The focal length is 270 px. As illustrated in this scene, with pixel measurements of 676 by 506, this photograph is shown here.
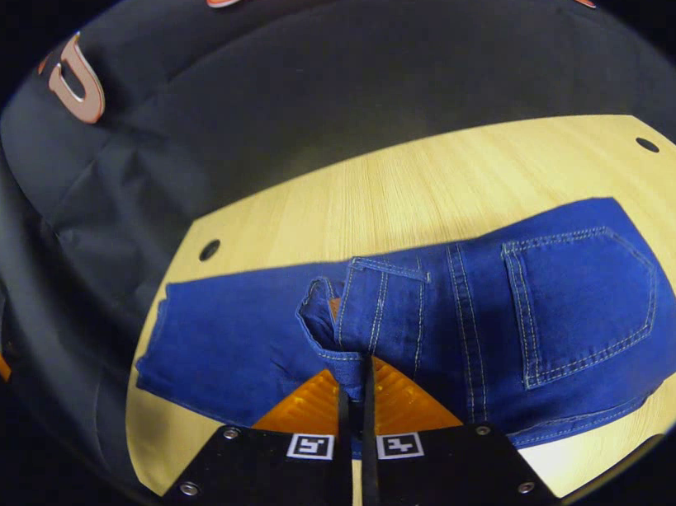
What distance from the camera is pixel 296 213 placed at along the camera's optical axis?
365 millimetres

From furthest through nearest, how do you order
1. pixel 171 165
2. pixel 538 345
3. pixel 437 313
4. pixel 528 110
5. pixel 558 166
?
pixel 171 165, pixel 528 110, pixel 558 166, pixel 437 313, pixel 538 345

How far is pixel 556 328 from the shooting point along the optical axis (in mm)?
112

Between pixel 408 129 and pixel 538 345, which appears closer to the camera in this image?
pixel 538 345

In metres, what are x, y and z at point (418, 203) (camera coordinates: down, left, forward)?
(-0.061, -0.086, 0.270)

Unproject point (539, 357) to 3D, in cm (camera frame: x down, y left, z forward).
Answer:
(6.8, -11.4, 10.6)

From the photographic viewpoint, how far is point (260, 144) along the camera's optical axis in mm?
386

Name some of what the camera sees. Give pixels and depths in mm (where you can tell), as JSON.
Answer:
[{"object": "jeans", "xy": [234, 344], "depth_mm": 234}, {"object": "waistband", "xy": [366, 303], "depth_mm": 166}, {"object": "back pocket", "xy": [584, 303]}]

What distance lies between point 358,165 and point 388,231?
0.179 meters

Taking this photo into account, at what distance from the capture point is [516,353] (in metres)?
0.116

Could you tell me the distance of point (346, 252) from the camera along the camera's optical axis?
0.268 m

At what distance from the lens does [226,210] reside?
49.5 cm

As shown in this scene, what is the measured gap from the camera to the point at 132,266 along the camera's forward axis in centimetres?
51.1

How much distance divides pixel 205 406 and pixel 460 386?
0.227 metres

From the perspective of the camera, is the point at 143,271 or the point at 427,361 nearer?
the point at 427,361

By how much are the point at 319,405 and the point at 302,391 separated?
1.4 centimetres

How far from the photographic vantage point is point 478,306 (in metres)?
0.149

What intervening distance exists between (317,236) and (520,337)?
241 millimetres
